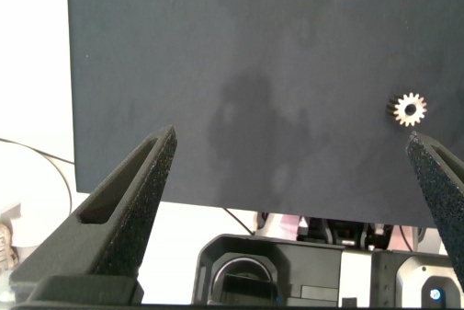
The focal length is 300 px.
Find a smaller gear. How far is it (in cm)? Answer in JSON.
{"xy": [407, 106], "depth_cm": 38.6}
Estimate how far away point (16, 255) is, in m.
1.306
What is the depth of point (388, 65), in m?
0.387
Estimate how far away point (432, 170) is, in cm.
10.5
